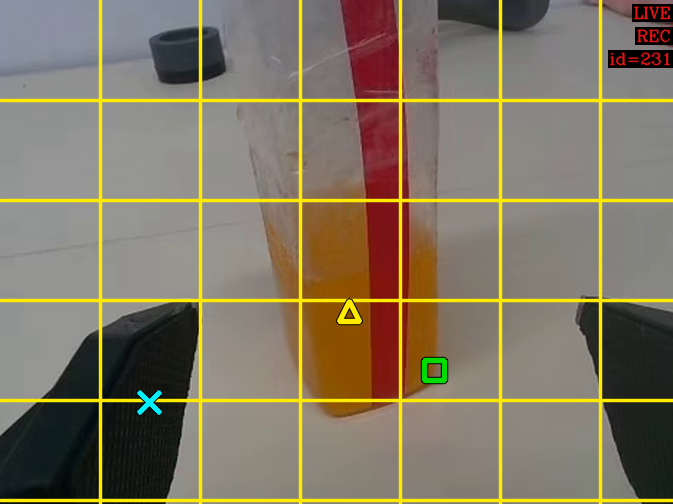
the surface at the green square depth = 0.189 m
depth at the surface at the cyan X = 0.076 m
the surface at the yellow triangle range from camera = 0.163 m
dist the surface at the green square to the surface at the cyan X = 0.128 m
